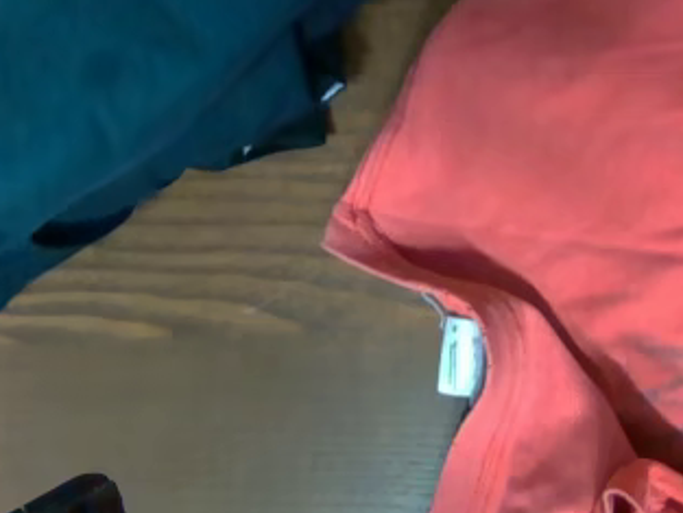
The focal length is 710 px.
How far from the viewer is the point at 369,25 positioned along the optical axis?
311 mm

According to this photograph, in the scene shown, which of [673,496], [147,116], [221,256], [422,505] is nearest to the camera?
[147,116]

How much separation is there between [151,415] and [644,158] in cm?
23.8

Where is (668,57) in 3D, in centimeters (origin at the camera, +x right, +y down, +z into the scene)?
(12.9, -7.9, 26.3)

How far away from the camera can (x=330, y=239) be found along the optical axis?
30.2cm

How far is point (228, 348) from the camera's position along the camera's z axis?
32.1 centimetres

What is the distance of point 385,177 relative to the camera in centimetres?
29.3

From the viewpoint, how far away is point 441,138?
0.286 metres

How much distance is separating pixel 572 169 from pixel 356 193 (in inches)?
3.49

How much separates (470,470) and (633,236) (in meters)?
0.113

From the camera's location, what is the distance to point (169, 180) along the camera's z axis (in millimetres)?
285

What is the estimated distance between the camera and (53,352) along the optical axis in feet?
1.135

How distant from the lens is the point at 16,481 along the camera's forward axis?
0.348m

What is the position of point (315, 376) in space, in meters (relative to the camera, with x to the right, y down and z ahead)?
(-0.010, 0.051, 0.309)

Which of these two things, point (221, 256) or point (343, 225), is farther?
point (221, 256)

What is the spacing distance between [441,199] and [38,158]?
0.144 meters

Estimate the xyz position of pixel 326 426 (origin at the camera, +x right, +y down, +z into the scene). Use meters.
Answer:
(-0.005, 0.072, 0.306)

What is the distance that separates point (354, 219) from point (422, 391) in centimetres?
7.7

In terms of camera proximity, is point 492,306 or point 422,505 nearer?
point 492,306

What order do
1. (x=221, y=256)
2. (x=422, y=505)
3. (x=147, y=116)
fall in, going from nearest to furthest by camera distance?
(x=147, y=116)
(x=422, y=505)
(x=221, y=256)

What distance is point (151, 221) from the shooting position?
13.21 inches

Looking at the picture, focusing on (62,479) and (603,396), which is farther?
(62,479)
